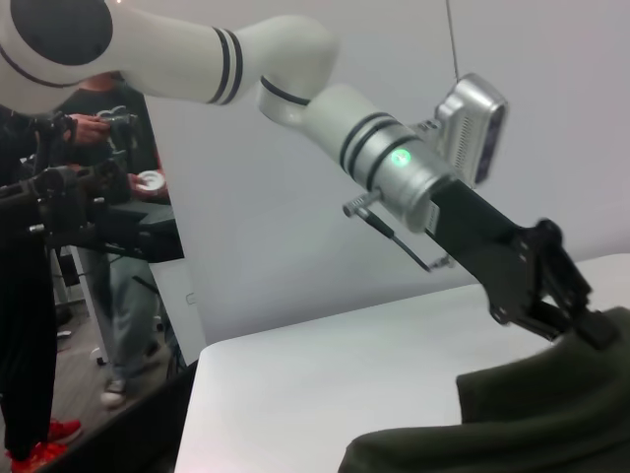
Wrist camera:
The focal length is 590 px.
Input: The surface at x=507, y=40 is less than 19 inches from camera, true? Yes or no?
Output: no
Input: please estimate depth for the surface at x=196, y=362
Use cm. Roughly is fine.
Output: 75 centimeters
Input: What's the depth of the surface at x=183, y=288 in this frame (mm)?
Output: 1666 millimeters
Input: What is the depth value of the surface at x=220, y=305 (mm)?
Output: 811 millimeters
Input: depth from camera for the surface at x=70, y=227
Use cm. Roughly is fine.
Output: 147 centimeters
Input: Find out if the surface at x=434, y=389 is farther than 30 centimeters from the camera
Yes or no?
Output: yes
